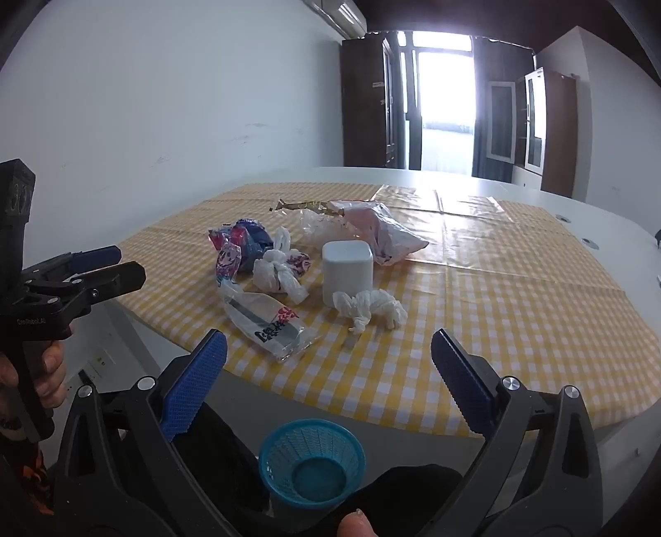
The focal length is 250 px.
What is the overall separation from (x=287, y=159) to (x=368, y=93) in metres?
1.306

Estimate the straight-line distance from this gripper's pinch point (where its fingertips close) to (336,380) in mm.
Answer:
94

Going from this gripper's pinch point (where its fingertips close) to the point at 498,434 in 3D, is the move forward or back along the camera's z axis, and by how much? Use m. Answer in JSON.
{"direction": "back", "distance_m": 0.084}

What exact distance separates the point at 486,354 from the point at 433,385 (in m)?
0.070

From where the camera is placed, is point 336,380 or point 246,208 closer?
point 336,380

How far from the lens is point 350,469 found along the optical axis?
0.543 meters

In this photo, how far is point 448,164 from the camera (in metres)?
3.199

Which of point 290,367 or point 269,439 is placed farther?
point 269,439

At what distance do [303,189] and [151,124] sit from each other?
618 millimetres

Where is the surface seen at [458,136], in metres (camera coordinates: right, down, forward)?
(1.836, -1.779, 2.939)

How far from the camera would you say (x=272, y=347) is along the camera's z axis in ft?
0.711

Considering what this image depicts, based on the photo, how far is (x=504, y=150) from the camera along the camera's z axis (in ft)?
8.041

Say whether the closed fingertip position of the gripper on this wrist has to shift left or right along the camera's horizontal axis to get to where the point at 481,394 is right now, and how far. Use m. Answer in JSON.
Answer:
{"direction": "right", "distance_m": 0.051}

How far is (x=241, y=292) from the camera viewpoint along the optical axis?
0.271 m

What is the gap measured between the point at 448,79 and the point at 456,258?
361.9 cm

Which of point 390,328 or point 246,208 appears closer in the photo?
point 390,328

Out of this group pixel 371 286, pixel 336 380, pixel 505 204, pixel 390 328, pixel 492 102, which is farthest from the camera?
pixel 492 102

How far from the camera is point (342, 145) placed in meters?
2.454

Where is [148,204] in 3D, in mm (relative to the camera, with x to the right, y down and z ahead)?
(-631, -200, 709)

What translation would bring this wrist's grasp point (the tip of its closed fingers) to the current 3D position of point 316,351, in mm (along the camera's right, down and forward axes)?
(-13, 48, 100)

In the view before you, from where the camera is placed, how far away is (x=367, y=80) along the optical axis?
2.016 m

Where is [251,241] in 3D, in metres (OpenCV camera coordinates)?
(-0.106, -0.028, 0.338)

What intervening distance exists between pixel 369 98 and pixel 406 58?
1507 mm

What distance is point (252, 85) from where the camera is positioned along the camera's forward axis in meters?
1.054

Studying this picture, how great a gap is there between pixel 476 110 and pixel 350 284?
3.514 m

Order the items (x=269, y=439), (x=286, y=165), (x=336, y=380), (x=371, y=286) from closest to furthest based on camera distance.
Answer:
(x=336, y=380) → (x=371, y=286) → (x=269, y=439) → (x=286, y=165)

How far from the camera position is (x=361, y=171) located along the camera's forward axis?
1113 mm
